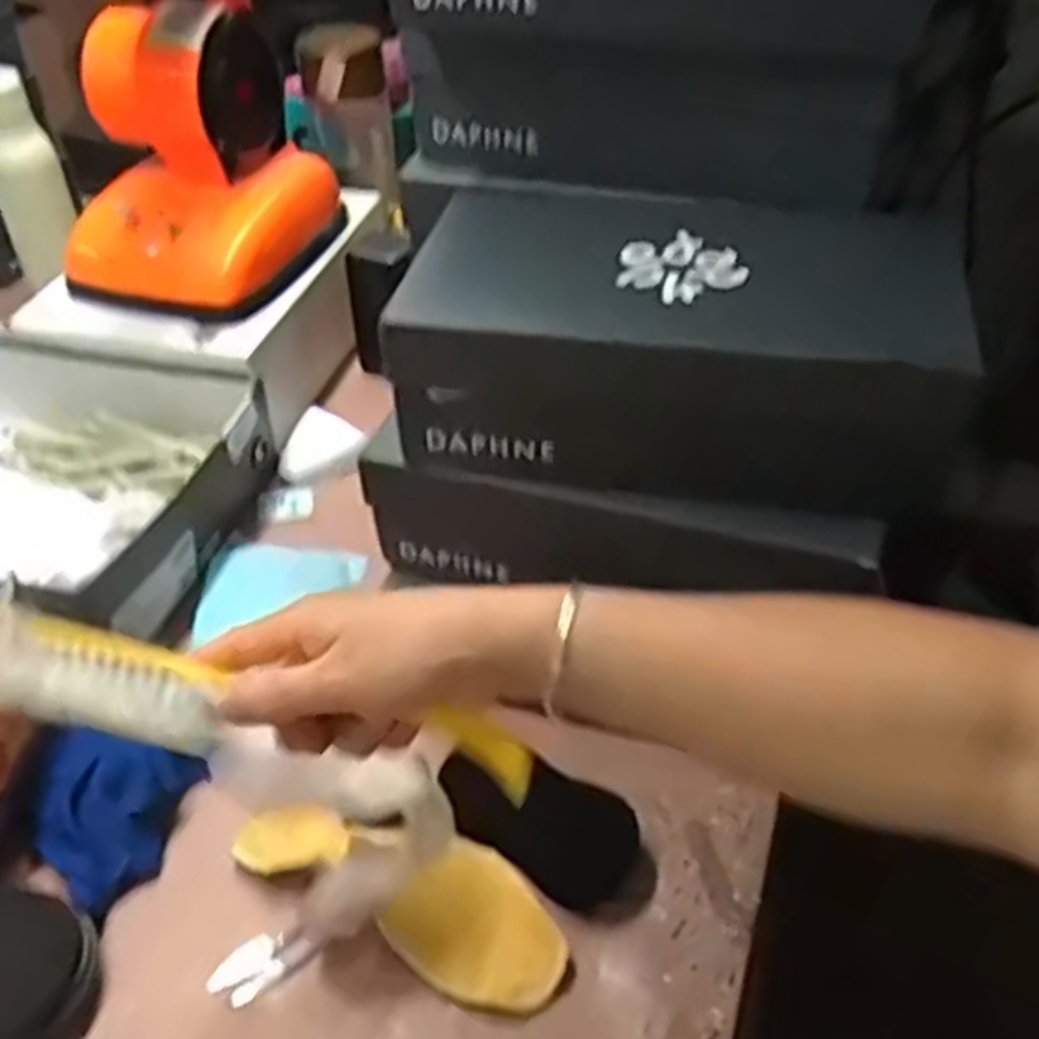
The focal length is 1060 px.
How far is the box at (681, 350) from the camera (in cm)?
61.3
